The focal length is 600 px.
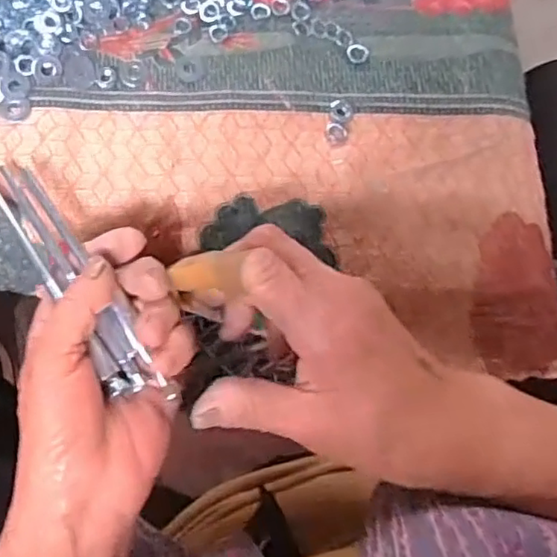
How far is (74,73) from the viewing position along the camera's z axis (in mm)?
342

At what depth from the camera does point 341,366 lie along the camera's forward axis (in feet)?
0.886

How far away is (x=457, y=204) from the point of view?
0.389 m

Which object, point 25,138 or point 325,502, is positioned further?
point 325,502

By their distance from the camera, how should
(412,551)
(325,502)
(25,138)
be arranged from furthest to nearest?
1. (325,502)
2. (25,138)
3. (412,551)

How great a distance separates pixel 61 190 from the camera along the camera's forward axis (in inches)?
13.03

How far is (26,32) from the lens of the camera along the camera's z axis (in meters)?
0.327

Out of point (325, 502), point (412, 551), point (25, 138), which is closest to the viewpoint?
point (412, 551)

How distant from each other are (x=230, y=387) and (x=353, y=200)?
0.144 m

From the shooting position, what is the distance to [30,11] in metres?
0.326

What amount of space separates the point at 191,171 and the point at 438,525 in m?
0.202

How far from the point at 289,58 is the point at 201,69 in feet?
0.188

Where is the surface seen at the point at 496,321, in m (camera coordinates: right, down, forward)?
(0.123, 0.019, 0.408)

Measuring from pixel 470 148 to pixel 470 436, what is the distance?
7.26 inches

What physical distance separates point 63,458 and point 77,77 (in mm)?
217

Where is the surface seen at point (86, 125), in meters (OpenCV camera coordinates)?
(-0.117, -0.093, 0.344)

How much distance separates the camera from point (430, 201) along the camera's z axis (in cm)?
38.9

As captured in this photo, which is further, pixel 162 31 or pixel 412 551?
pixel 162 31

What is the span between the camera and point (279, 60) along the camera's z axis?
14.69 inches

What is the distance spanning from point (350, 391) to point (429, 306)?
0.449ft

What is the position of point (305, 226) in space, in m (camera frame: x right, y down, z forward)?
(0.014, -0.033, 0.366)

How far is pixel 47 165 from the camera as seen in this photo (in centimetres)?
33.0
